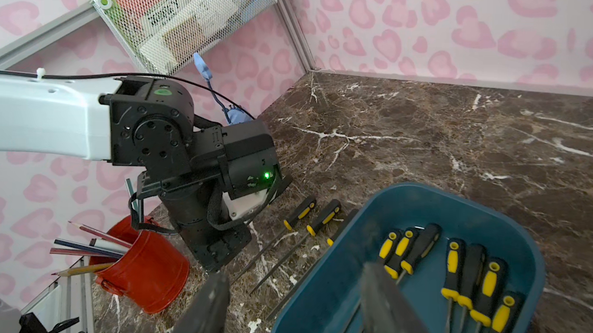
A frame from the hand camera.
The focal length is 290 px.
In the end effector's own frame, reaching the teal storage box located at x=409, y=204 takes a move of 14.4 centimeters right, 15.4 centimeters down and 21.7 centimeters forward.
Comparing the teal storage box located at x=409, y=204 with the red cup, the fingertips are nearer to the teal storage box.
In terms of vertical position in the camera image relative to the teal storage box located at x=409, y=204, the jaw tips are further down.
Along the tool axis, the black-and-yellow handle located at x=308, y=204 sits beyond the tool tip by 29.6 centimeters.
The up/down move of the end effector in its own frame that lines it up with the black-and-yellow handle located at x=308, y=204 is 22.4 centimeters down.
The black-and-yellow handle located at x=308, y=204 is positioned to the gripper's right.
